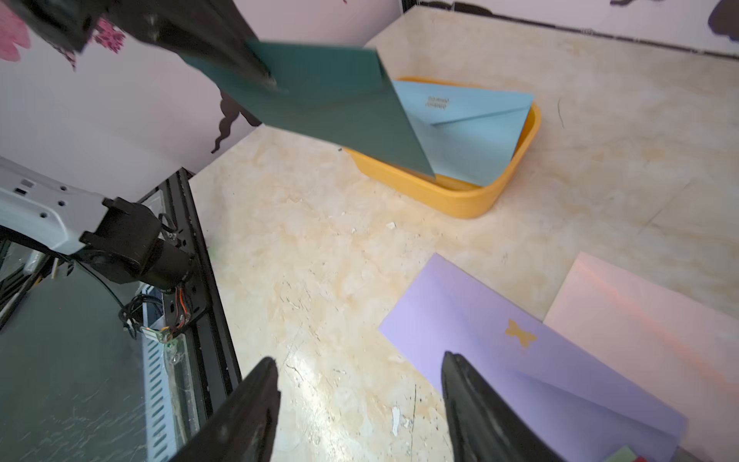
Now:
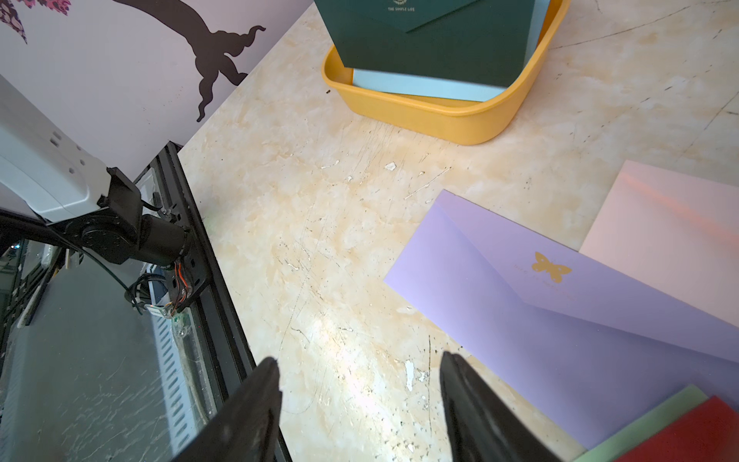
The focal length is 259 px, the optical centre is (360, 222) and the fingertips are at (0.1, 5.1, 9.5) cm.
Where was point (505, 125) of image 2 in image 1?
[489, 206]
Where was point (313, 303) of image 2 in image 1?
[310, 342]
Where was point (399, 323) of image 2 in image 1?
[389, 370]
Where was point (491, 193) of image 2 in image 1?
[474, 262]
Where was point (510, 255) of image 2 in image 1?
[488, 318]
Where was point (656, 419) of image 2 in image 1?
out of view
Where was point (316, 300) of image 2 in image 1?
[313, 340]
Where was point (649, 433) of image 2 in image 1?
out of view
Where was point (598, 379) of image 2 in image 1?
[555, 436]
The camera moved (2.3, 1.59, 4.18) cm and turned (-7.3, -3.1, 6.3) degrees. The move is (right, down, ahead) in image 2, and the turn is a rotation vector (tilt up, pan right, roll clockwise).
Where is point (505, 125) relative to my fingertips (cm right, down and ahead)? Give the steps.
In image 1: (489, 206)
Lens distortion: small, but non-square pixels can throw off triangulation
Depth ~ 25.9 cm
Right of the camera ~ 14.5 cm
Down from the camera ~ -9.0 cm
Offset = (right, down, depth) - fingertips = (14.5, -9.0, 25.9) - (0.1, 5.1, 9.5) = (14.4, -14.1, 16.4) cm
Between the fingers? no
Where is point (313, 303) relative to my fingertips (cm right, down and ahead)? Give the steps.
In image 1: (310, 342)
Lens distortion: small
Without the rotation = (310, 342) rotated by (7.3, 3.1, -6.3) degrees = (337, 307)
Shift in x = 337 - 313 = 24 px
Pixels from centre = 337 - 360 = -23 px
Depth = (focal length * move right - pixels from centre * move ahead) / shift = (259 * 2.3 - (-23) * 4.18) / 24 = (595.7 - (-96.14)) / 24 = 691.84 / 24 = 28.8 cm
Right of the camera ~ -5.2 cm
Down from the camera ~ 8.4 cm
Offset = (right, down, depth) - fingertips = (-5.2, 8.4, 28.8) - (0.1, 5.1, 9.5) = (-5.3, 3.3, 19.3) cm
Between the fingers? no
